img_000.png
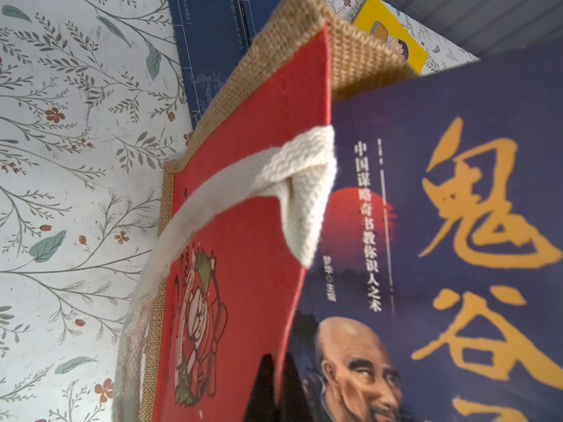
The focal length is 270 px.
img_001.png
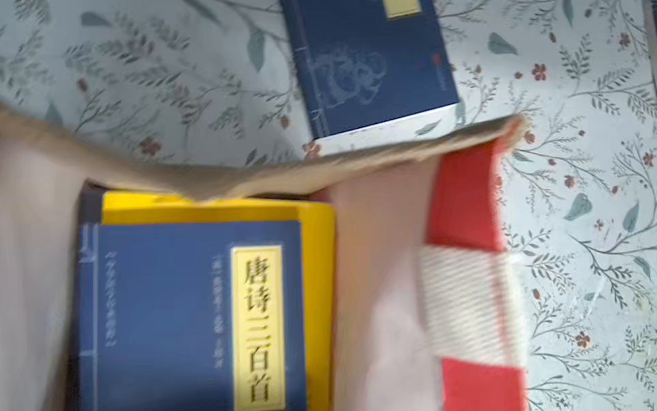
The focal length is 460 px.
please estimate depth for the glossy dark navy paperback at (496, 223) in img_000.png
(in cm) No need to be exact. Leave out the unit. 7
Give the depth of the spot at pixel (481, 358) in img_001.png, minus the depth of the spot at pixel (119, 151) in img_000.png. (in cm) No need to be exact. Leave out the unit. -13
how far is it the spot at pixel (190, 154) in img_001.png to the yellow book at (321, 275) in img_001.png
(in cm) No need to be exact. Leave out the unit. 15
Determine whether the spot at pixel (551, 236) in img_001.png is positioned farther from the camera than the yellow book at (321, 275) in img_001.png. yep
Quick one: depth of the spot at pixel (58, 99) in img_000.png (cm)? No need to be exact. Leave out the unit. 26
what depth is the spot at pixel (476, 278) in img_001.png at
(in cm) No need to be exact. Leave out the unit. 15
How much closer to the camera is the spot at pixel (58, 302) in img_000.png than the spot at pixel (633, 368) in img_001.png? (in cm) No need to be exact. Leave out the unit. 21
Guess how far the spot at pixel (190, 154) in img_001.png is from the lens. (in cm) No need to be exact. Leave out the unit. 35
